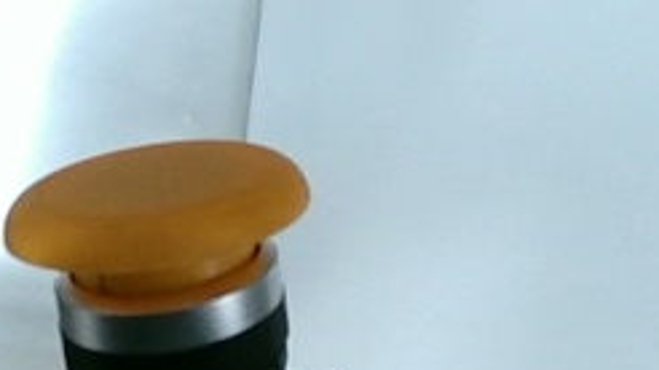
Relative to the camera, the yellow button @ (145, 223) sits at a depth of 12.4 centimetres.
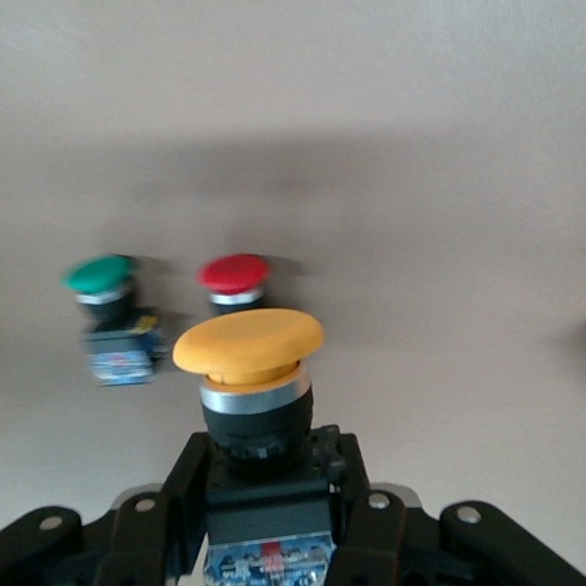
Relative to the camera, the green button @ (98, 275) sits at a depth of 29.6 centimetres.
